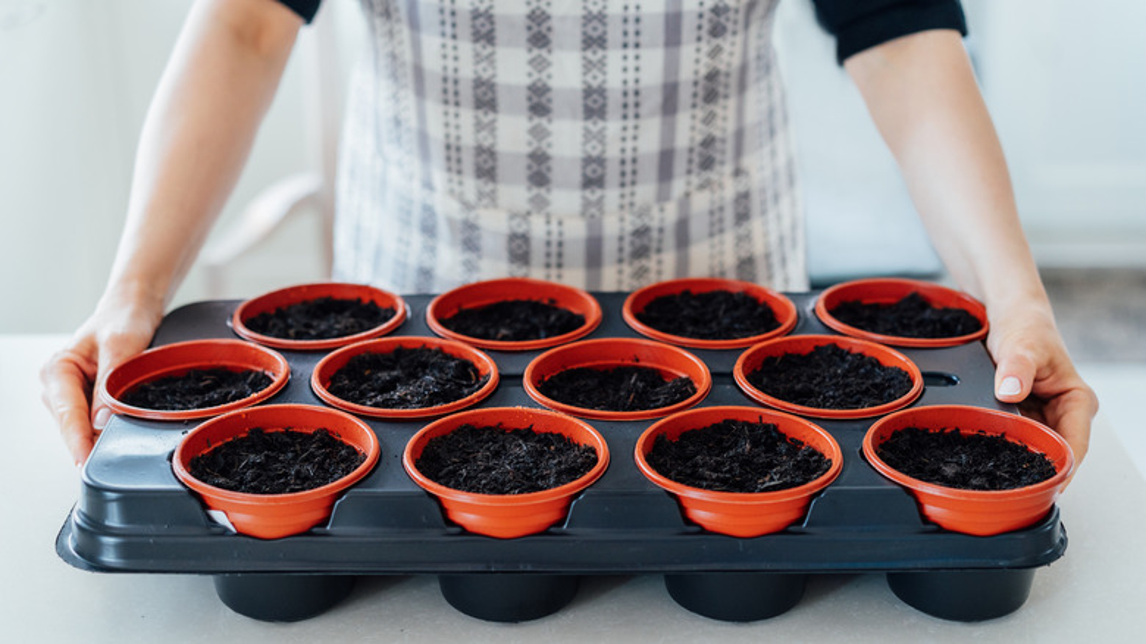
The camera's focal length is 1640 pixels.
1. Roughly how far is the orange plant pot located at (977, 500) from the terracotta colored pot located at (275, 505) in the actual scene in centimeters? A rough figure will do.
Approx. 36 cm
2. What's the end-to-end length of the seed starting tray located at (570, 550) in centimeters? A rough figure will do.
Approx. 52 cm
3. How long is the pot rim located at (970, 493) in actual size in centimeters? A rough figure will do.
Approx. 11 cm
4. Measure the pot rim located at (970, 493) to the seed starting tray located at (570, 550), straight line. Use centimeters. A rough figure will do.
Approx. 21 cm
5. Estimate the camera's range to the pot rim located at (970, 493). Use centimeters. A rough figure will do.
Approx. 84 cm
